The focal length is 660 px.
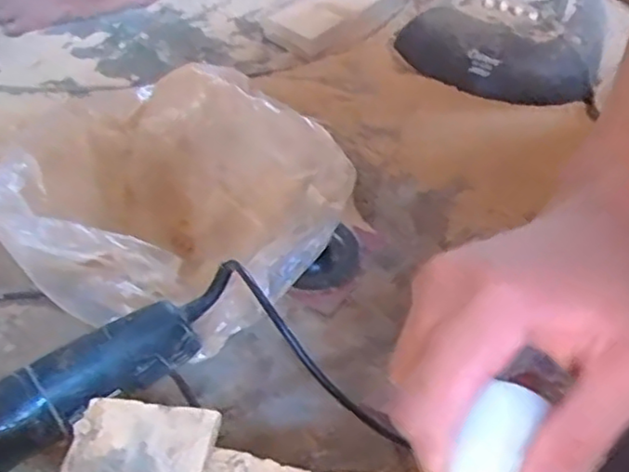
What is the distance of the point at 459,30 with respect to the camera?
78.7 centimetres

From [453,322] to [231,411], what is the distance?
12.34 inches

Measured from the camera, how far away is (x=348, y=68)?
2.627 ft

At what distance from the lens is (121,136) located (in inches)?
23.82

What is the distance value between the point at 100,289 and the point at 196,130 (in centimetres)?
16.9

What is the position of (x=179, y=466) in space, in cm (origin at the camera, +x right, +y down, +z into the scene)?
(-5.8, 10.0, 28.9)

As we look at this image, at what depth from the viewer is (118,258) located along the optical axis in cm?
49.0

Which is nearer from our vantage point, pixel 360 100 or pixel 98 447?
pixel 98 447

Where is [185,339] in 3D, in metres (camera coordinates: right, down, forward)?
(-0.096, 0.077, 0.494)

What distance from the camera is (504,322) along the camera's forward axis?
222 mm

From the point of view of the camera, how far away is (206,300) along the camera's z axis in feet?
1.67

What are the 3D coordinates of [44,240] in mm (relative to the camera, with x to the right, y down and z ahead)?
(-193, 3, 480)

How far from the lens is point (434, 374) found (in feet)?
0.73

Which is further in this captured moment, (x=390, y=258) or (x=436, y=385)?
(x=390, y=258)

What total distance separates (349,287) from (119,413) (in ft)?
1.02

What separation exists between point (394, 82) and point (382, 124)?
0.243 ft

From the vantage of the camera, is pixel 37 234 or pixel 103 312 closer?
pixel 37 234

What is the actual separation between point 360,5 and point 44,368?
2.017 ft

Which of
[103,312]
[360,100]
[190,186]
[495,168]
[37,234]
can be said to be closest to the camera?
[37,234]

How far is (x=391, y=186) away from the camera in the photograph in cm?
65.9

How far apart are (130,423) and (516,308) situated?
0.18 meters

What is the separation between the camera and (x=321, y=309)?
57.3cm

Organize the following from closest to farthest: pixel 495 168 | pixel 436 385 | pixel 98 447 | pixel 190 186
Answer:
pixel 436 385 < pixel 98 447 < pixel 190 186 < pixel 495 168
